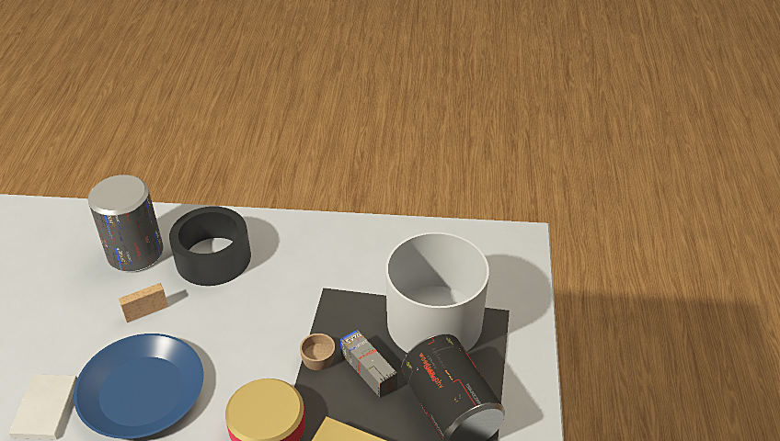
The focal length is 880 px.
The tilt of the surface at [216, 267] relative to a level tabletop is 90°.
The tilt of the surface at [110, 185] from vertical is 90°.
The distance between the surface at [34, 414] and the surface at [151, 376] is 13 centimeters.
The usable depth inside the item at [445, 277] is 9 centimeters.
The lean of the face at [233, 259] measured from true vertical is 0°.
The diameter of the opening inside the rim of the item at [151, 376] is 14 centimeters.
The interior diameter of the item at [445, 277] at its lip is 11 centimeters.
